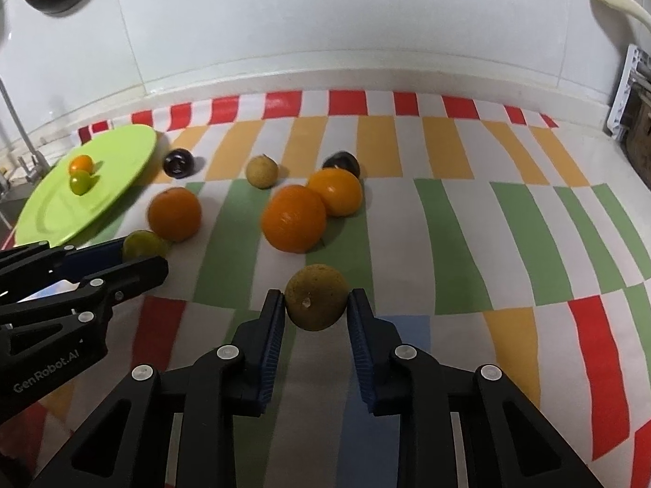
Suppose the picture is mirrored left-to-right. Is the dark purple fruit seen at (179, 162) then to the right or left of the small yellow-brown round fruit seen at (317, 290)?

right

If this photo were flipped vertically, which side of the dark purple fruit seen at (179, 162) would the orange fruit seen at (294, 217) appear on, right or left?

right

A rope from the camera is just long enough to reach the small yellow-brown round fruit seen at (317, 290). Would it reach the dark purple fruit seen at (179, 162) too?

no

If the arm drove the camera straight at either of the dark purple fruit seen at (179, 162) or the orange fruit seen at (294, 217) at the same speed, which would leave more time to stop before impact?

the dark purple fruit

